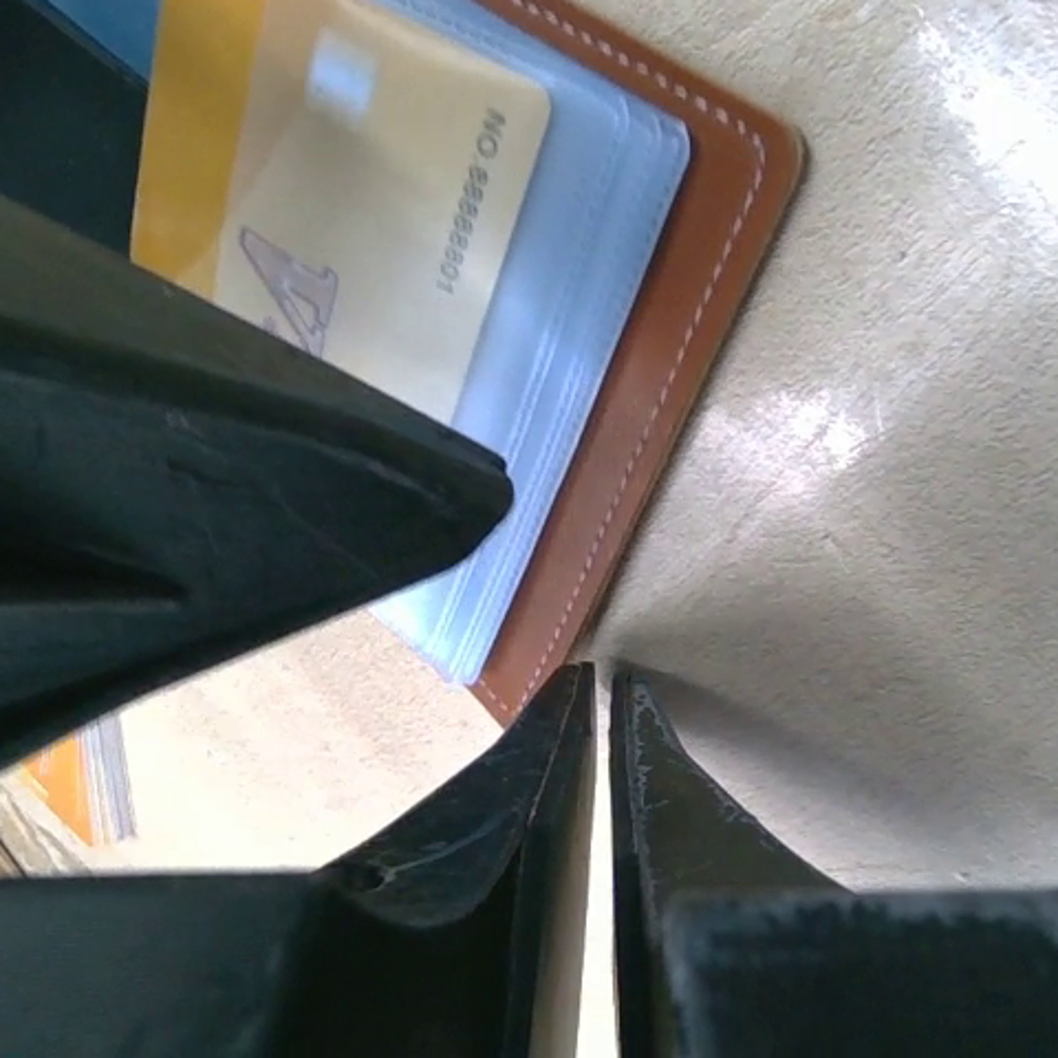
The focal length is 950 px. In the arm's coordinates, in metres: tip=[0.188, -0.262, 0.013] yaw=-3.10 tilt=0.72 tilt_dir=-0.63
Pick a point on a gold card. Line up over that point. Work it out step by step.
Gold card: pixel (344, 133)
Where the gripper would land: (622, 677)
Error right in the image: about -0.038 m
Error up in the image: about 0.080 m
Image right, in the arm's axes = (cos(yaw), sin(yaw)) = (cos(-3.10), sin(-3.10)) = (-0.999, -0.042)
Image up, in the arm's axes = (-sin(yaw), cos(yaw)) = (0.042, -0.999)
Move = error right * image right + error up * image up = -0.038 * (-0.999, -0.042) + 0.080 * (0.042, -0.999) = (0.041, -0.078) m
Goal = tip + move = (0.188, -0.262) + (0.041, -0.078) = (0.229, -0.340) m
Length of the move = sqrt(0.041^2 + (-0.078)^2) = 0.088 m
Lined up to begin with (within 0.02 m)? 0.088 >= 0.02, so no
